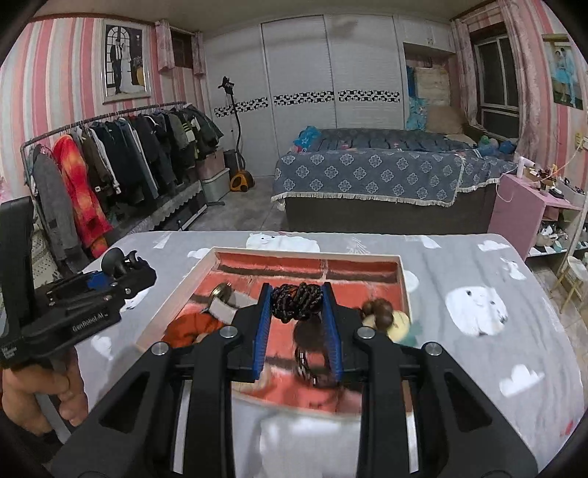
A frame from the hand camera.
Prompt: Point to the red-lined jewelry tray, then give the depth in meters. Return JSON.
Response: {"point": [400, 285], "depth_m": 0.30}

